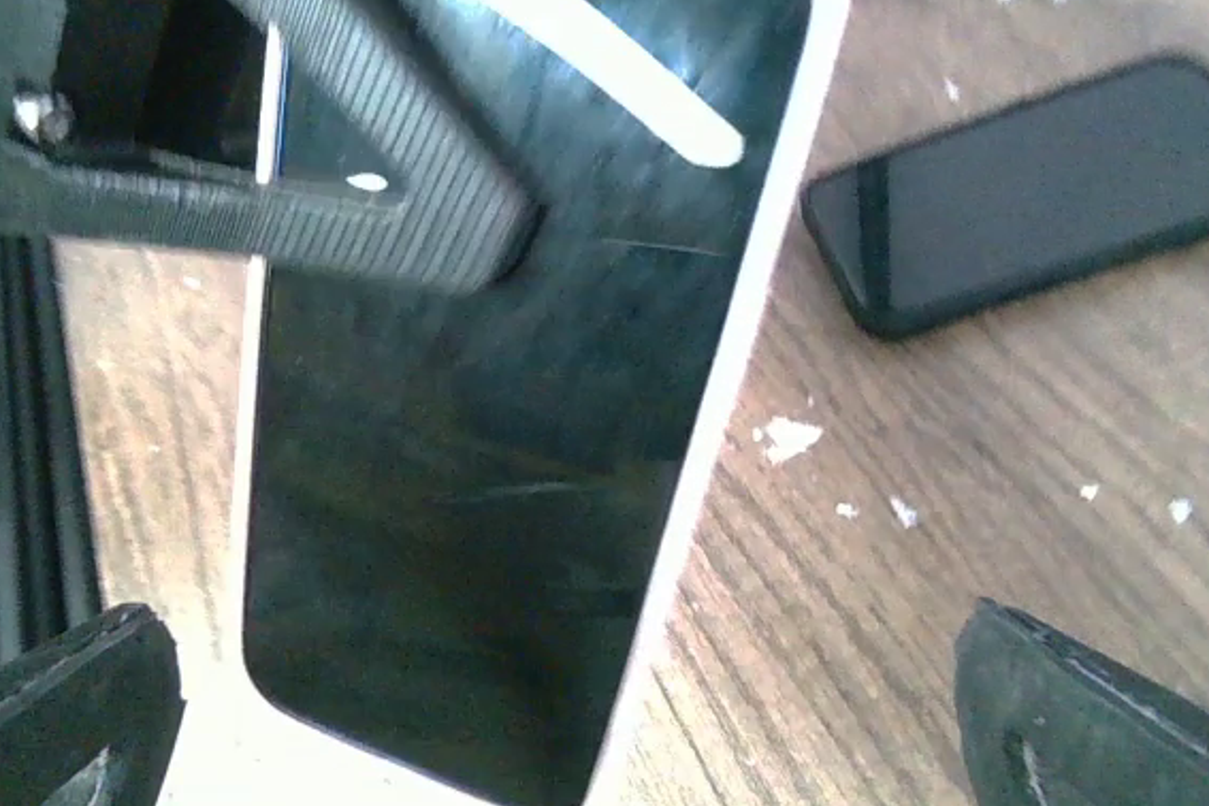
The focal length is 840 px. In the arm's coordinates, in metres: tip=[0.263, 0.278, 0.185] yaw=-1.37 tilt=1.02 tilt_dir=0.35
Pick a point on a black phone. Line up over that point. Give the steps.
Black phone: at (1097, 175)
Spot straight below the gripper: (626, 714)
Error right in the picture ≈ 0.153 m
Error up in the picture ≈ 0.187 m
Picture right, in the arm's axes = (cos(yaw), sin(yaw)) = (cos(-1.37), sin(-1.37)) = (0.199, -0.980)
Picture up, in the arm's axes = (-sin(yaw), cos(yaw)) = (0.980, 0.199)
Move = error right * picture right + error up * picture up = 0.153 * (0.199, -0.980) + 0.187 * (0.980, 0.199) = (0.214, -0.113) m
Goal = tip + move = (0.263, 0.278) + (0.214, -0.113) = (0.477, 0.165) m
Length of the move = sqrt(0.214^2 + (-0.113)^2) = 0.242 m
Already lined up (within 0.02 m)? 0.242 >= 0.02, so no
